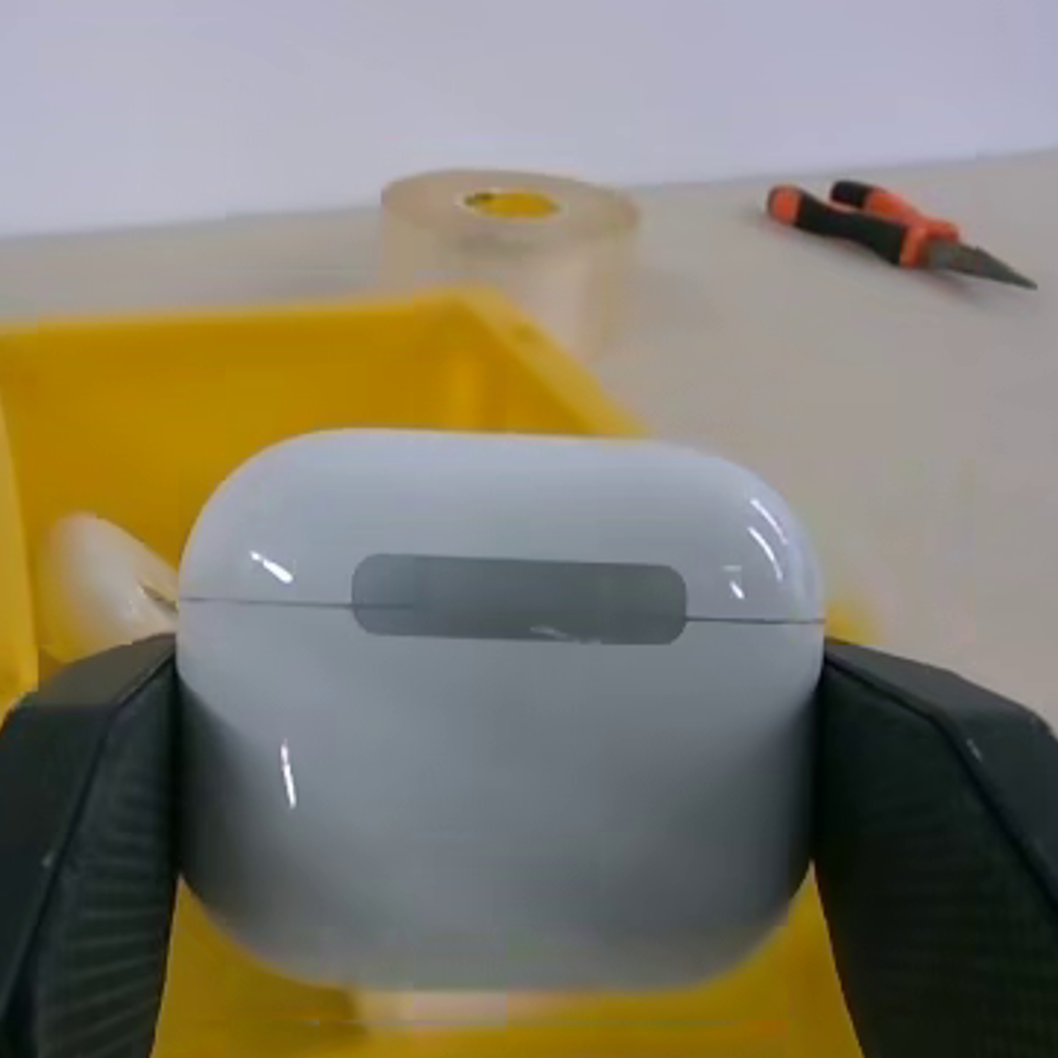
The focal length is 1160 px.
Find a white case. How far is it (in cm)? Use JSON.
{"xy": [499, 701], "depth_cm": 8.7}
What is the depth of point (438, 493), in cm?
8.7
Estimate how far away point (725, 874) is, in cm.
8.8
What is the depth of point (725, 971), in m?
0.089
